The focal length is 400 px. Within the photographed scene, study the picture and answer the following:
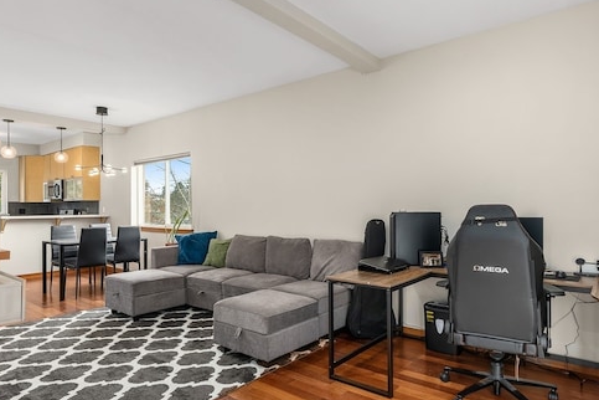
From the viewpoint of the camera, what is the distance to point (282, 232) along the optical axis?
4.91 m

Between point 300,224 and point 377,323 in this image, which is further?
point 300,224

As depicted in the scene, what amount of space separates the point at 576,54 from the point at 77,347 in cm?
466

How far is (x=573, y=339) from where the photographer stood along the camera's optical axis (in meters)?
3.02

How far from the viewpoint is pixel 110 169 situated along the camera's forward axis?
740 cm

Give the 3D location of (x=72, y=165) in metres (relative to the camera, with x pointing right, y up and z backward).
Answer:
(-4.40, 0.66, -7.88)

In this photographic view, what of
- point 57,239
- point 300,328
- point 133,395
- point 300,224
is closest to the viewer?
point 133,395

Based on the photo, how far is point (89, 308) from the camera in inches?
188

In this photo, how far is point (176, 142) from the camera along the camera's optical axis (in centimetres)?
635

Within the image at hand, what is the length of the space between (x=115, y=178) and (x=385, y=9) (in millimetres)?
6014

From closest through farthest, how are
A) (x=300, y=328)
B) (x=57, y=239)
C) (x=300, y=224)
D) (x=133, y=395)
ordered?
(x=133, y=395), (x=300, y=328), (x=300, y=224), (x=57, y=239)

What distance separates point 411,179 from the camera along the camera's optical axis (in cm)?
384

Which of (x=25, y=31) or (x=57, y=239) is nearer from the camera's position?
(x=25, y=31)

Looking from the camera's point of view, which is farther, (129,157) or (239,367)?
(129,157)

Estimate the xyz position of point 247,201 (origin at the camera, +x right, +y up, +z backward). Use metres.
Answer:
(-0.68, -0.03, -5.32)

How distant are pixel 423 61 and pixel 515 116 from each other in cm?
98

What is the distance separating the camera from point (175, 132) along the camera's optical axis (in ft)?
20.9

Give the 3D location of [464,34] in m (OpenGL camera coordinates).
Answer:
(1.42, 1.42, -3.50)

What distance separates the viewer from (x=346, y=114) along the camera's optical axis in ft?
14.2

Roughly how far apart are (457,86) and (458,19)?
1.87ft

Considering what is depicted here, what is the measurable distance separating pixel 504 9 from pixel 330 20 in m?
1.31

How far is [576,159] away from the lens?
3.02 m

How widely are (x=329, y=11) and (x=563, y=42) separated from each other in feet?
5.89
